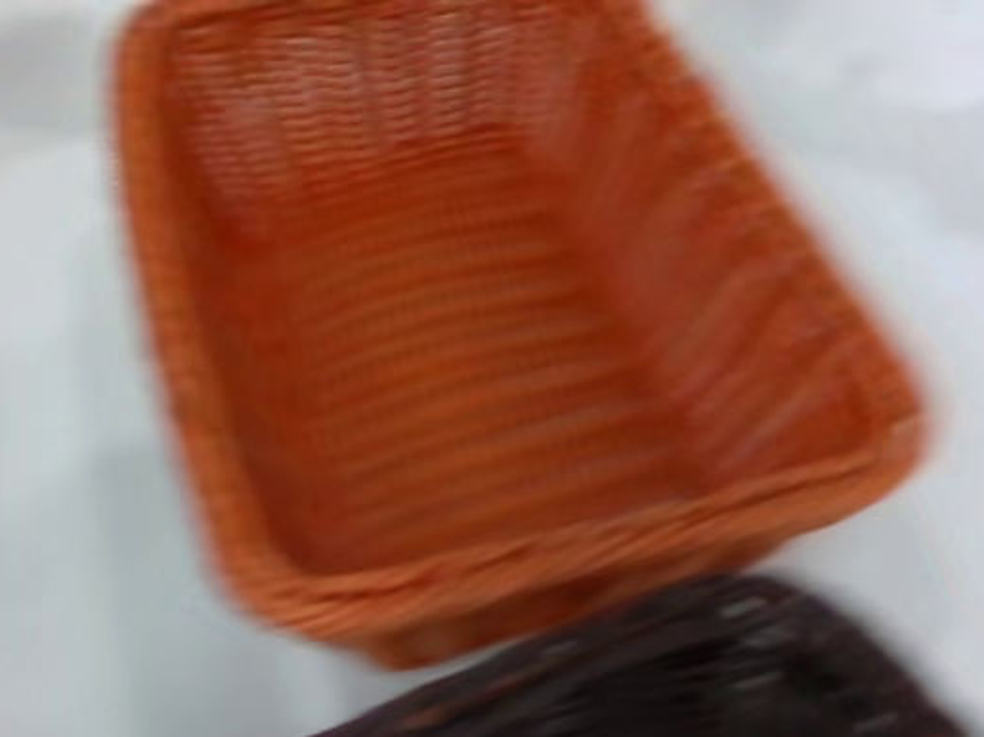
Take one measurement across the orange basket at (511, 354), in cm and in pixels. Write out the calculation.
True size ≈ 20.0 cm
Edges: (163, 372), (771, 186)
Apparent size = √((771 − 163)² + (372 − 186)²) = 636 px
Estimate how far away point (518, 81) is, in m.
0.496
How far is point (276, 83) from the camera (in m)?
0.468
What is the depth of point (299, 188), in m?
0.494
